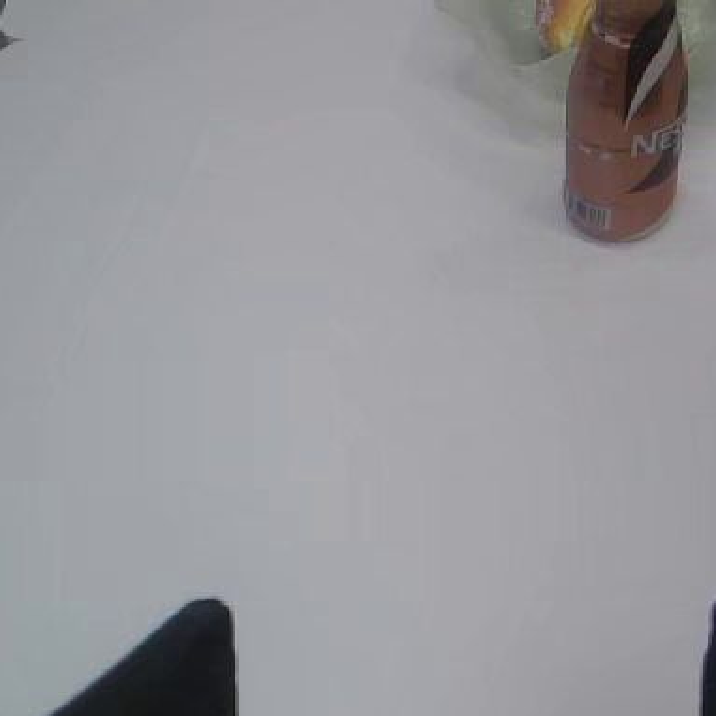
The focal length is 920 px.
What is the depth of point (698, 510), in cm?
38.2
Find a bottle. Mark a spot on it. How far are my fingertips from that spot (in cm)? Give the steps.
Where the fingertips would meet: pixel (467, 663), depth ≈ 12.0 cm
Bottle: pixel (626, 98), depth ≈ 41.3 cm
Forward = object depth - fingertip depth = 41.3 - 12.0 = 29.3 cm
Right of the fingertips ≈ 7.6 cm
Down from the fingertips ≈ -17.5 cm
Straight-line distance = √(forward² + right² + down²) = √(29.3² + 7.6² + (-17.5)²) = 35.0 cm
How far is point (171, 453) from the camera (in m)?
0.425
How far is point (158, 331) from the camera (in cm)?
47.2
